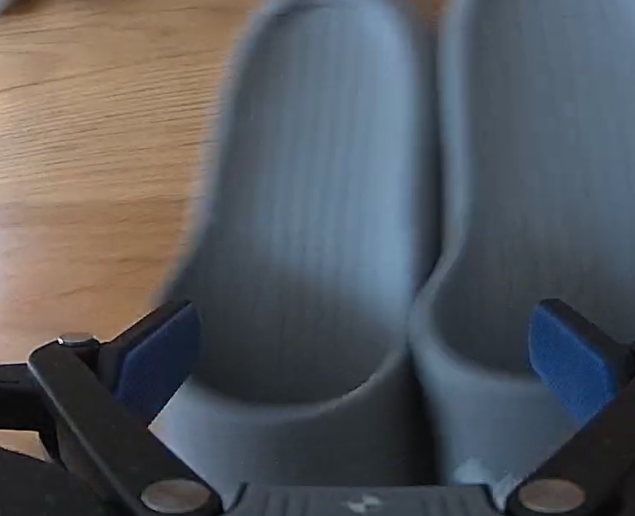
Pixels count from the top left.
Q: How distant is the surface at (185, 106) from the surface at (103, 50), in cm?
A: 6.4 cm
Q: What depth does the camera see the surface at (164, 489) at, in cm?
A: 6.6 cm
Q: 50 cm: is the surface at (144, 263) farther than that from the camera?
A: no
Q: Guess how far the surface at (185, 106) is from the lens. (in cm)
A: 29.6 cm
Q: how far apart the surface at (164, 489) and the surface at (53, 202)
(in cm)
A: 29.6 cm
